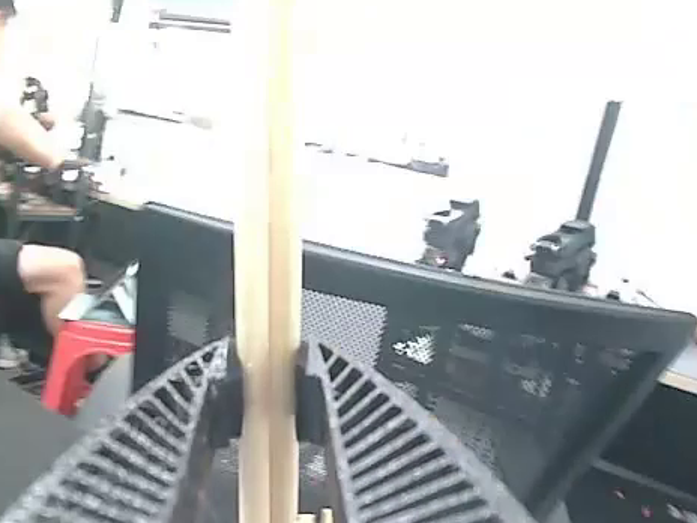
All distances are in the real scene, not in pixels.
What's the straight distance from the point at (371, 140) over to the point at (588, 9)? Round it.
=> ~0.8 meters
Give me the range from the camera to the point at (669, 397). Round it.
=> ~1.6 meters
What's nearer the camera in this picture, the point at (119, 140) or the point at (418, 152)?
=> the point at (418, 152)
